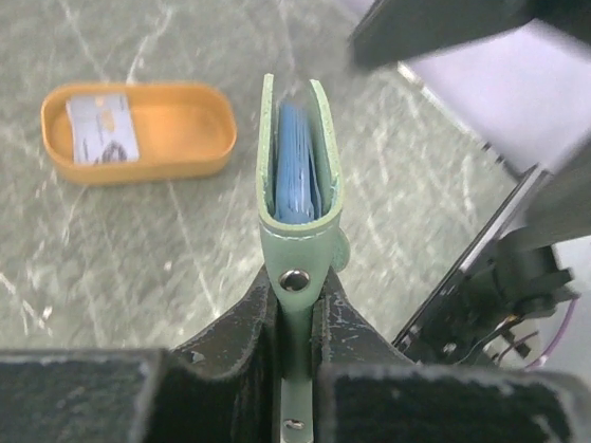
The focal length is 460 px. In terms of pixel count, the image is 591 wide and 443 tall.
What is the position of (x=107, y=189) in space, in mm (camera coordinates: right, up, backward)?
(-197, 33, -490)

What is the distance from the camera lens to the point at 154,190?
0.506 m

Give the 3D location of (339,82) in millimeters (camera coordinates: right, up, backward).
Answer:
(66, 203, -666)

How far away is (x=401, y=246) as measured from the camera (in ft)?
1.873

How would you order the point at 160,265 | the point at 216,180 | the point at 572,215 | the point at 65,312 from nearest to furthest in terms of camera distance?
the point at 572,215 < the point at 65,312 < the point at 160,265 < the point at 216,180

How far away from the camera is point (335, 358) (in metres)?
0.076

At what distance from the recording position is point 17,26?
1.789 ft

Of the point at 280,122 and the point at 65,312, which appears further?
the point at 65,312

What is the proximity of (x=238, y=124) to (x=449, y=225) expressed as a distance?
0.311 m

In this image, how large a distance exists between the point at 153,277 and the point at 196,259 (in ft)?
0.150

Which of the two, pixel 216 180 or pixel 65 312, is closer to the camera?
pixel 65 312

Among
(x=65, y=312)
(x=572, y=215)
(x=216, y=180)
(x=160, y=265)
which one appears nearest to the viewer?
(x=572, y=215)

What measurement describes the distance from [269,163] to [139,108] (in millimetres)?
471

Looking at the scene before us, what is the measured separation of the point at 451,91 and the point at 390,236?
1.054ft

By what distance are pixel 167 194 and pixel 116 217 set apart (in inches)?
2.28

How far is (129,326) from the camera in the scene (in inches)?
17.27

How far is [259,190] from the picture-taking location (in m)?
0.103

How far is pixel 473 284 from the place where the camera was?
1.765 feet

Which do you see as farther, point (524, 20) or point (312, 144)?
point (524, 20)

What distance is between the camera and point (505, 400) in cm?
3.2

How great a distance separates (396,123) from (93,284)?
0.455 m

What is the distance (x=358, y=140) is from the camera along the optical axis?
24.71 inches

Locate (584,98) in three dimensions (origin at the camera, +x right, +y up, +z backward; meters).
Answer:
(0.407, 0.173, -0.614)
